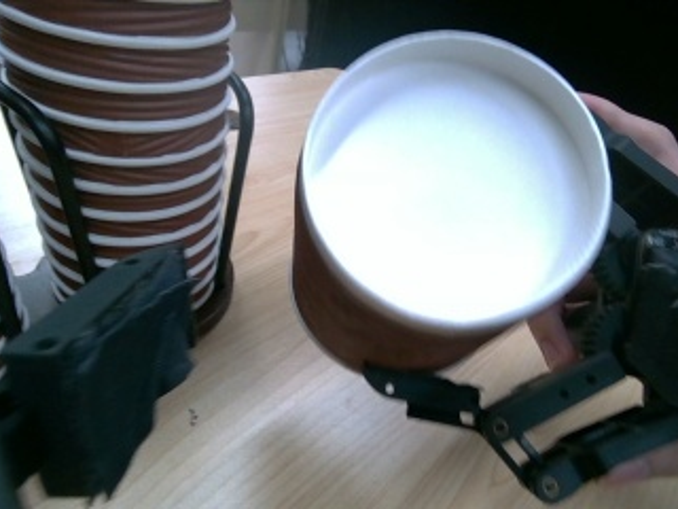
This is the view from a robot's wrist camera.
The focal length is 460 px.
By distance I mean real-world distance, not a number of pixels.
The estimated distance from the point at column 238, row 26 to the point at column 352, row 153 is 1945 mm.
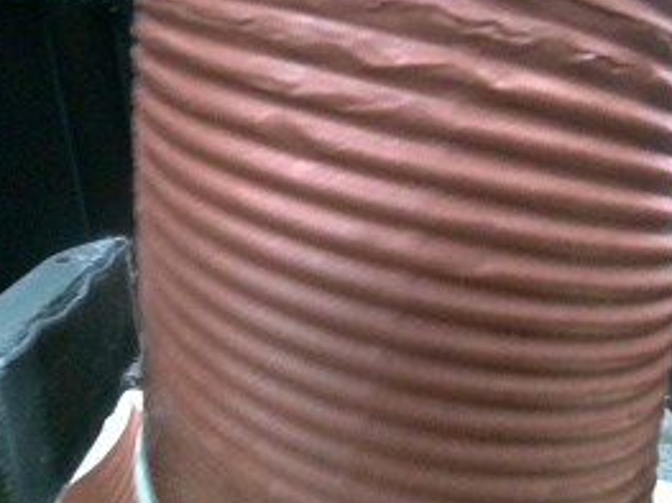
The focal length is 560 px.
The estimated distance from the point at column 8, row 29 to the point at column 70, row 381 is 1201 mm.
